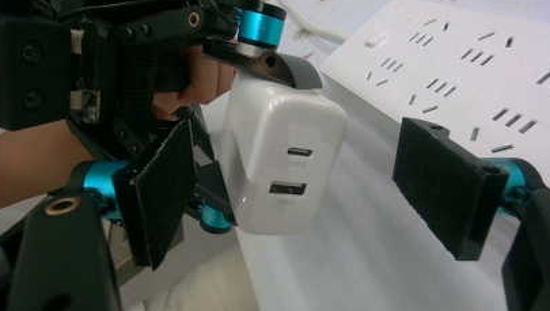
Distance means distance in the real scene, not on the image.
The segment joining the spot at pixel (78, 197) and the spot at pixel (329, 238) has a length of 15.1 centimetres.
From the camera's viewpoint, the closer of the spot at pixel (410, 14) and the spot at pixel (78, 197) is the spot at pixel (78, 197).
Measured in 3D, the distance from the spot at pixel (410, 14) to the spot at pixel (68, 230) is 24.3 centimetres.
